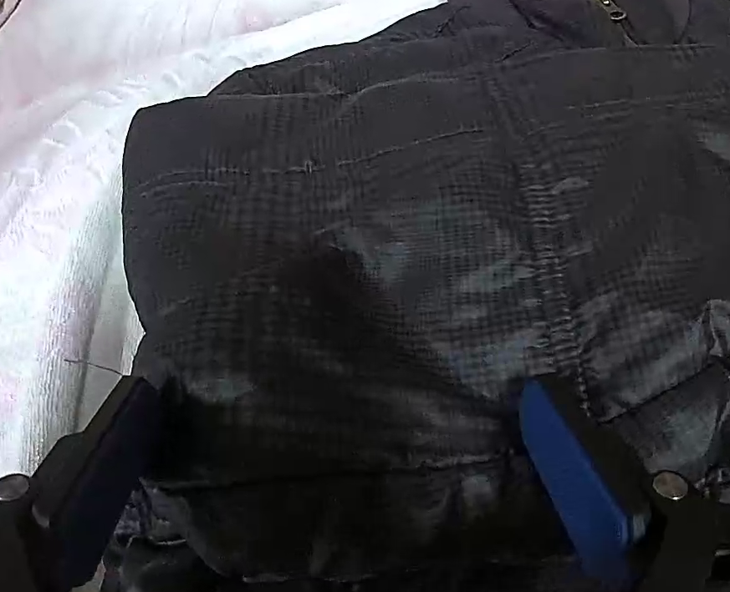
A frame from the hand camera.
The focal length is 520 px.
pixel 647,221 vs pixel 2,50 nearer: pixel 647,221
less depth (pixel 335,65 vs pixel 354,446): pixel 354,446
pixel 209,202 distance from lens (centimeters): 16.5
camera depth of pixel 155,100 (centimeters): 30.5
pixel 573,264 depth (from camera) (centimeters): 12.9
